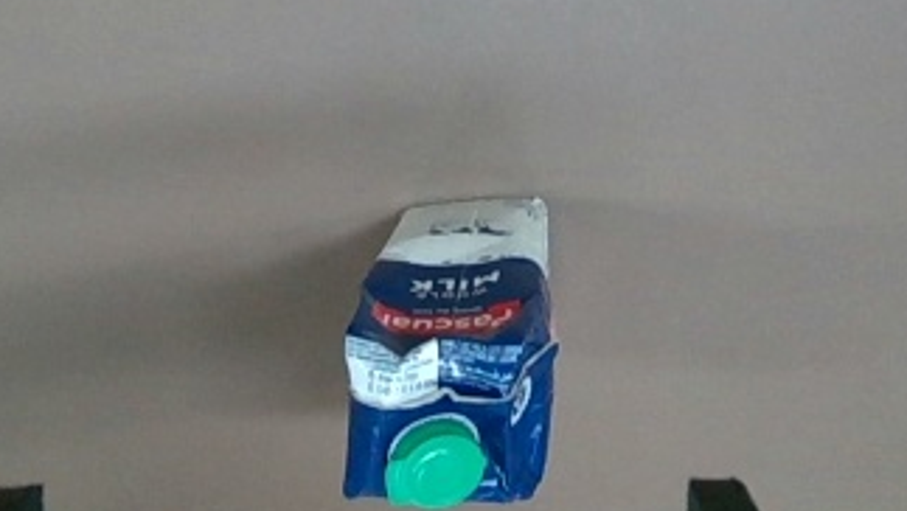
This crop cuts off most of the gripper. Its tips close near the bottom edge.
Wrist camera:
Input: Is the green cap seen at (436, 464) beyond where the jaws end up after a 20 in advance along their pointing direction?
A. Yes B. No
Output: B
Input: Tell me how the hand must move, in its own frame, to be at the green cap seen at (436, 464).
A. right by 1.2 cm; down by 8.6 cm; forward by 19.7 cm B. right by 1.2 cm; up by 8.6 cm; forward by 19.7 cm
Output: A
